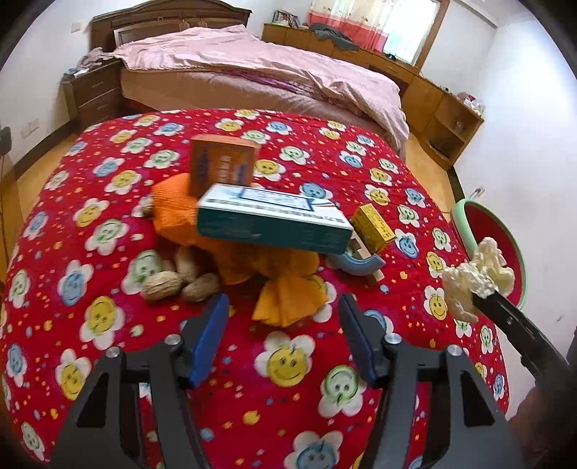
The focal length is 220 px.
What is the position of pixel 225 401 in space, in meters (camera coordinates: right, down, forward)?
(-0.036, 0.097, 0.103)

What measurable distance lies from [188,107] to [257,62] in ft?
1.438

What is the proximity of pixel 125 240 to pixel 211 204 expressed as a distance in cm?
9.8

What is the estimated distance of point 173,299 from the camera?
0.443ft

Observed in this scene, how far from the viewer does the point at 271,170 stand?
0.236m

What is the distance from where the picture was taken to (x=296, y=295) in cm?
13.9

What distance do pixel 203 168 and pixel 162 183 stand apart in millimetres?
48

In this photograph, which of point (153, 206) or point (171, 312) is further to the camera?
point (153, 206)

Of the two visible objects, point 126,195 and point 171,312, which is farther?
point 126,195

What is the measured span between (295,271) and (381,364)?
9.2 centimetres

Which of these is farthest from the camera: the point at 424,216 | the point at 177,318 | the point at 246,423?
the point at 424,216

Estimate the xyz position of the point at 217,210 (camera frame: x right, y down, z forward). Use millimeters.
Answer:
(-36, -15, 112)

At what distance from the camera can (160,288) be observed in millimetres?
126

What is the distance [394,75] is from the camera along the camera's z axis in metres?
2.072

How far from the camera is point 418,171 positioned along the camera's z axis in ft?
5.480

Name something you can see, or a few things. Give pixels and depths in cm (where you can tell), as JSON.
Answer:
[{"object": "orange box", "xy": [221, 165], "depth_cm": 14.6}, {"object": "tissue", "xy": [476, 275]}, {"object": "yellow box", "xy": [373, 223], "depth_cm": 18.2}, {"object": "teal box", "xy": [274, 223], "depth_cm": 11.9}]

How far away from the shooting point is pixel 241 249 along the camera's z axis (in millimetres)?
140

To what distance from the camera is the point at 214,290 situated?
141 mm
